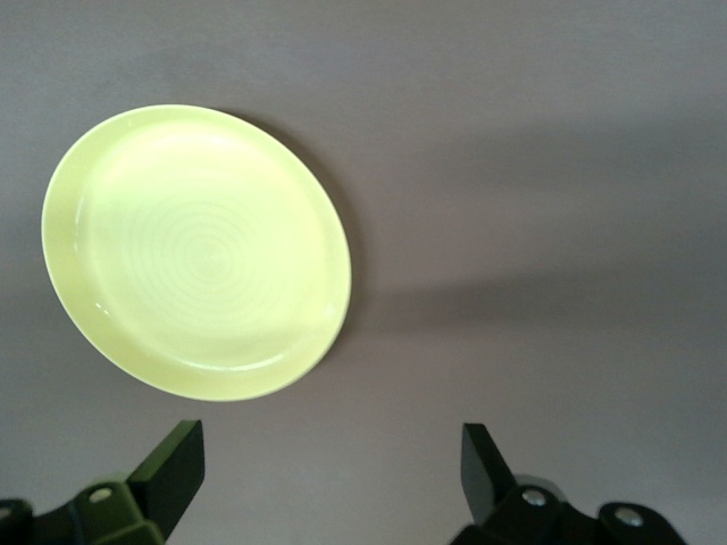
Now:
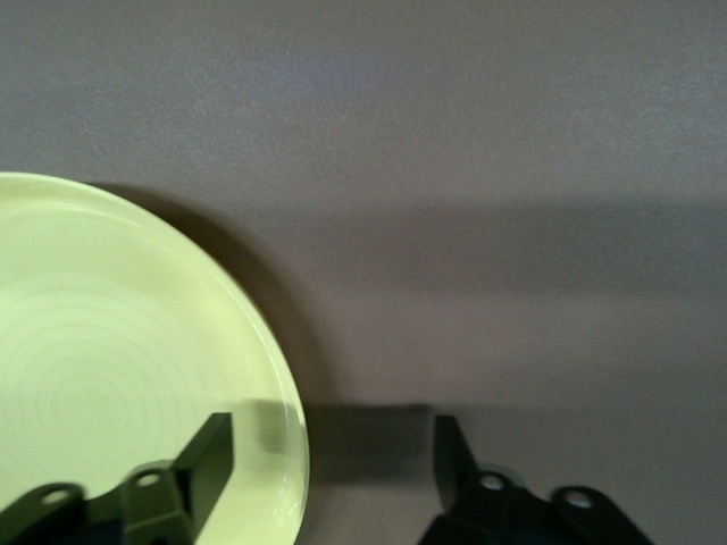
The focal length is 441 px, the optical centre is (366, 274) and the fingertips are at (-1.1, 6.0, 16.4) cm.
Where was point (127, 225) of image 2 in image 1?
[231, 135]
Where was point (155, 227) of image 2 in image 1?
[249, 135]
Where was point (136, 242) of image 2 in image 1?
[238, 145]
